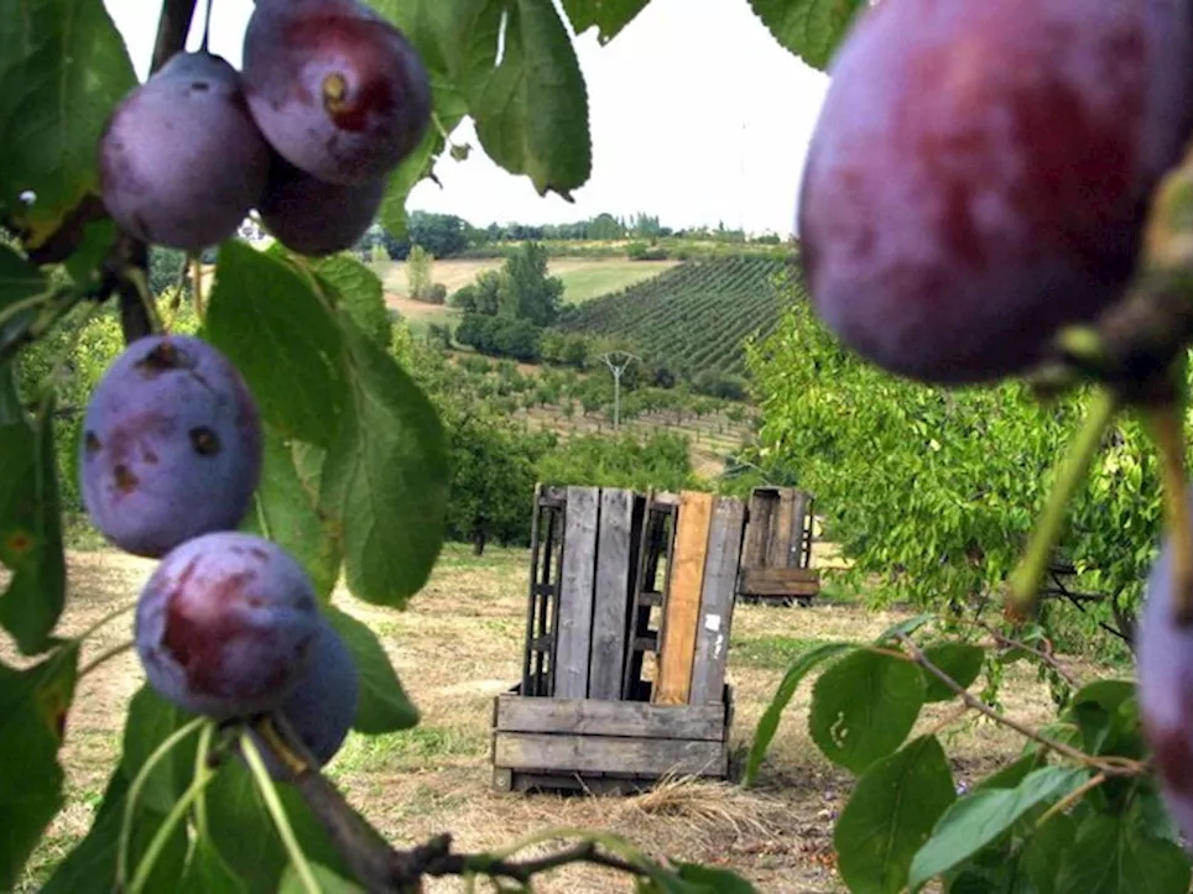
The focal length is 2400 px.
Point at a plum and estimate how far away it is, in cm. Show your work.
Position in the image: (170, 445)
Edges: (147, 555), (189, 335)
Apparent span = √((189 - 147)² + (555 - 335)²) = 224 px
Real span ≈ 4.9 cm
Depth = focal length · real span / apparent span = 2400 · 4.9 / 224 = 52.5 cm
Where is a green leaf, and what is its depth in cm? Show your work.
Position in the image: (385, 476)
Edges: (369, 338), (395, 604)
Apparent span = √((395 - 369)² + (604 - 338)²) = 267 px
Real span ≈ 6.2 cm
Depth = focal length · real span / apparent span = 2400 · 6.2 / 267 = 55.7 cm
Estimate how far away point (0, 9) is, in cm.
52.9
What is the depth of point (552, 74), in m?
0.574
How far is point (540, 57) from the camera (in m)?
0.573
